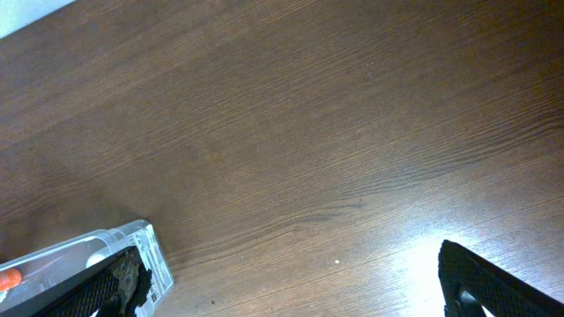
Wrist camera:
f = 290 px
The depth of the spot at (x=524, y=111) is 14.0 in.
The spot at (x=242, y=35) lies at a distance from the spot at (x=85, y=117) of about 10.1 in.
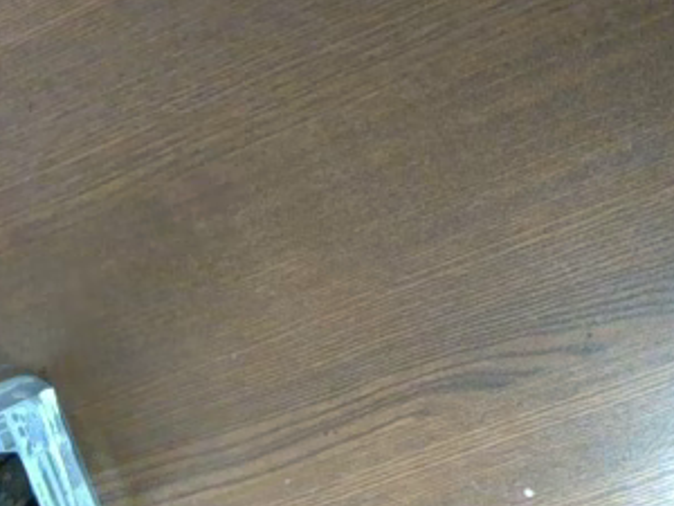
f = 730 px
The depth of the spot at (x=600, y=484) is 15.0 in.
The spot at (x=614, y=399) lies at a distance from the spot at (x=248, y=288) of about 8.0 in.
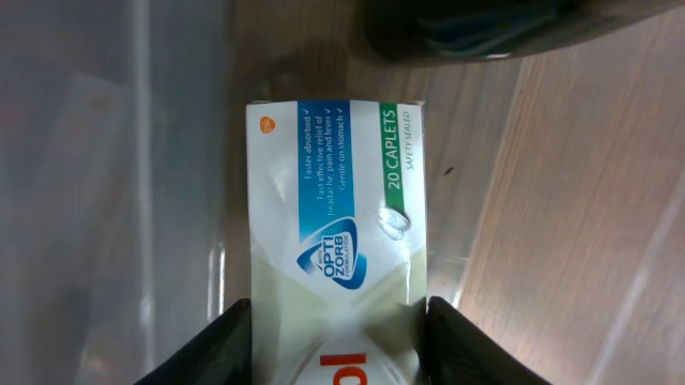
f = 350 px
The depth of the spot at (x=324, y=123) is 3.6 in.
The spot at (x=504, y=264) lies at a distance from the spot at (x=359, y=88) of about 4.3 in.
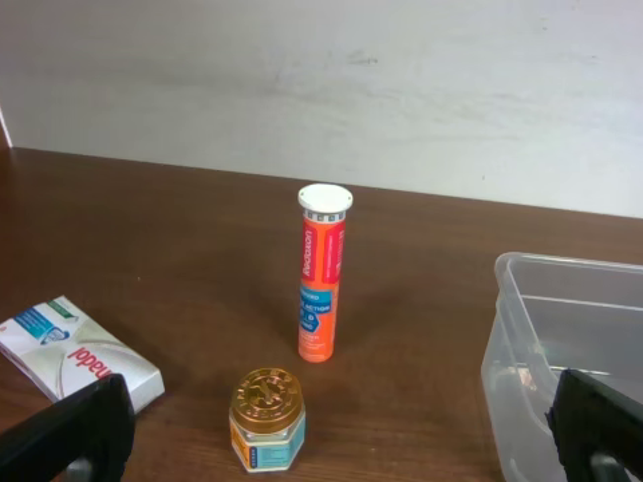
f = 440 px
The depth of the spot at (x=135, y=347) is 13.4 in.
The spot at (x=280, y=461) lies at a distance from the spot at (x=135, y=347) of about 6.1 in.
